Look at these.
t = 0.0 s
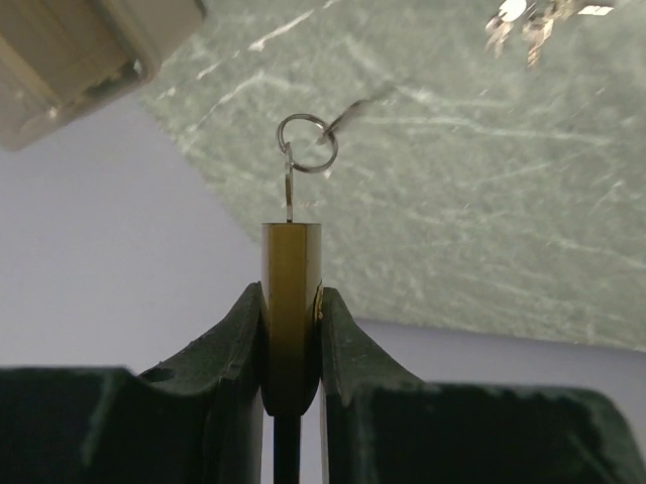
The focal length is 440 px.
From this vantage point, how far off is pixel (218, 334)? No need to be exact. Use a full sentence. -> In this image, the depth of pixel (218, 334) is roughly 4 in.
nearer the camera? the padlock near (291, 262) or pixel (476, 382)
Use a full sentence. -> For the padlock near (291, 262) versus pixel (476, 382), closer to the camera is the padlock near (291, 262).
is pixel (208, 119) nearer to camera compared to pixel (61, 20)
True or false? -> False
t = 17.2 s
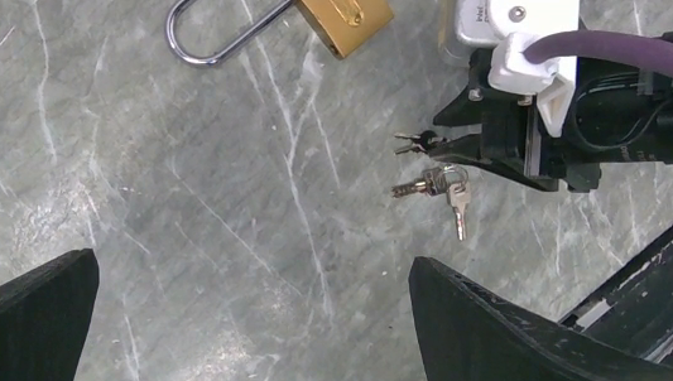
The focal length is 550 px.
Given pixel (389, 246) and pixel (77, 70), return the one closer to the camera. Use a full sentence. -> Of pixel (389, 246) and pixel (77, 70), nearest the camera position is pixel (77, 70).
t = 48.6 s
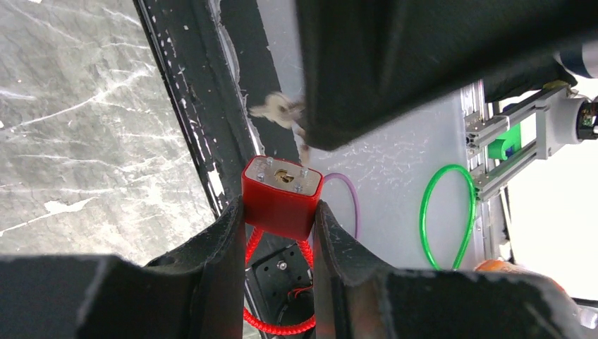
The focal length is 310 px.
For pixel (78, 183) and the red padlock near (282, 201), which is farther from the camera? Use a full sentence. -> From the camera's viewpoint, the farther of pixel (78, 183) and the red padlock near (282, 201) is pixel (78, 183).
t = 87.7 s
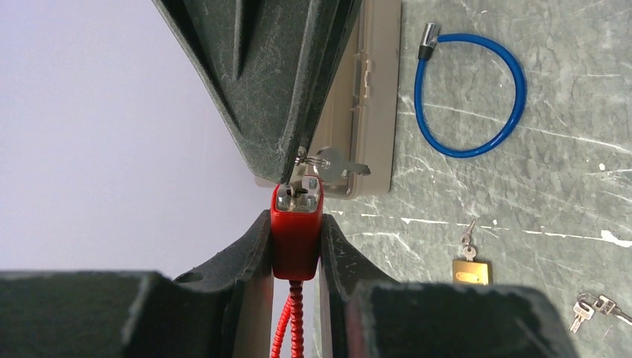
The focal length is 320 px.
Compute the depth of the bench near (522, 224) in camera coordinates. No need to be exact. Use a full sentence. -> Measured from the camera, the bench near (522, 224) is 17 in away.
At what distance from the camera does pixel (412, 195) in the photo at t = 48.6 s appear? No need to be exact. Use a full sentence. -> The depth of pixel (412, 195) in the photo at t = 48.6 s is 21 in.
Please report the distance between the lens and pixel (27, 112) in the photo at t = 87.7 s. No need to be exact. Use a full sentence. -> From the lens, pixel (27, 112) in the photo at t = 87.7 s is about 21 in away.
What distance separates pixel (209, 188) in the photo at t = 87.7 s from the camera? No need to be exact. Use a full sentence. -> Measured from the camera, pixel (209, 188) in the photo at t = 87.7 s is 27 in away.
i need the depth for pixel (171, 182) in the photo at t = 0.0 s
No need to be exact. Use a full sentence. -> The distance between the lens and pixel (171, 182) in the photo at t = 0.0 s is 28 in.
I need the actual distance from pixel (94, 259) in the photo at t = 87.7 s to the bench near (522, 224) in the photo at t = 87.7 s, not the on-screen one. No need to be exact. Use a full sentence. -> Pixel (94, 259) in the photo at t = 87.7 s and the bench near (522, 224) in the photo at t = 87.7 s sit about 28 in from each other.
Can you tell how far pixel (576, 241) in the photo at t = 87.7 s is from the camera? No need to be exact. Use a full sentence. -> The picture puts pixel (576, 241) in the photo at t = 87.7 s at a depth of 15 in.
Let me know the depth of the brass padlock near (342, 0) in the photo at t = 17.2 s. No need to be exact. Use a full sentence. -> The z-distance from the camera to the brass padlock near (342, 0) in the photo at t = 17.2 s is 14 in.
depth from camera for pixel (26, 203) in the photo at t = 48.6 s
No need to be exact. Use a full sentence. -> Along the camera's viewing axis, pixel (26, 203) in the photo at t = 48.6 s is 10 in out.
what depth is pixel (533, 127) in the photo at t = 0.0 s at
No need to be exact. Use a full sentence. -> The estimated depth of pixel (533, 127) in the photo at t = 0.0 s from the camera is 15 in.
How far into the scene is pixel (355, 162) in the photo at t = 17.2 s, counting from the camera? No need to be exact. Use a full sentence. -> Looking through the camera, pixel (355, 162) in the photo at t = 17.2 s is about 15 in away.
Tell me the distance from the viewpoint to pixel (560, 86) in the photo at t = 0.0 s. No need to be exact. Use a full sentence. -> Relative to the camera, pixel (560, 86) in the photo at t = 0.0 s sits at a depth of 14 in.
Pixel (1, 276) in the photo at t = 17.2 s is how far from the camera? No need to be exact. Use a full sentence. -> In camera coordinates, pixel (1, 276) in the photo at t = 17.2 s has a depth of 12 in.
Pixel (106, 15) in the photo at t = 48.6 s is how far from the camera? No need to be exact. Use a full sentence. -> Pixel (106, 15) in the photo at t = 48.6 s has a depth from the camera of 11 in.
